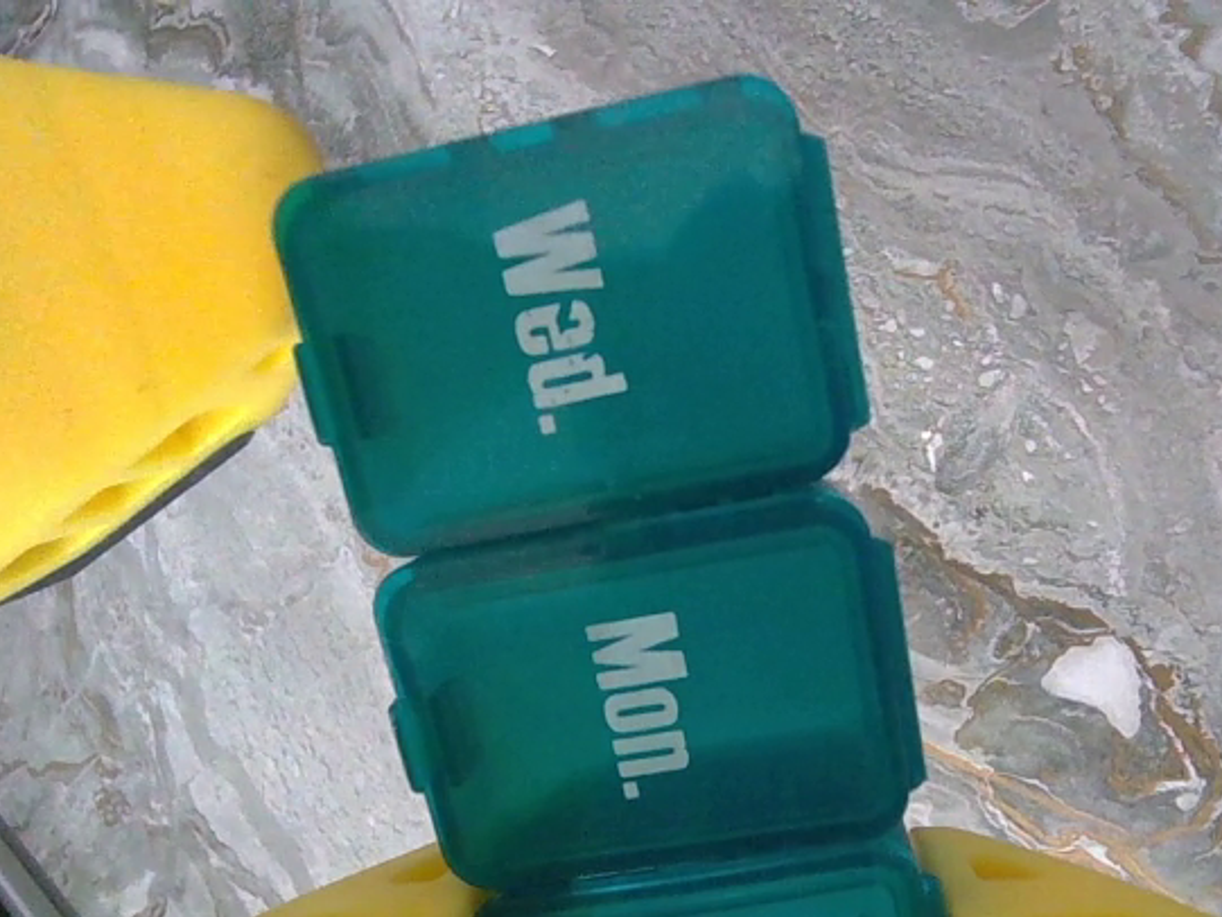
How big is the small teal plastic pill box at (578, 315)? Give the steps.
Real span ~ 4.1 cm
Edges: (298, 365), (844, 269)
Span in the image = sqrt((844 - 298)**2 + (365 - 269)**2) = 554 px
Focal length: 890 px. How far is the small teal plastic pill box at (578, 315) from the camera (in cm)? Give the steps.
Distance = focal length * real span / span in the image = 890 * 4.1 / 554 = 6.6 cm
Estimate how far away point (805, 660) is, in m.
0.07
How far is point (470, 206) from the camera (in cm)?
6.2
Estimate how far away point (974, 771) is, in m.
0.20
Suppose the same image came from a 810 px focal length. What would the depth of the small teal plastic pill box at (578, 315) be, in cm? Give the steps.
Distance = focal length * real span / span in the image = 810 * 4.1 / 554 = 6.0 cm
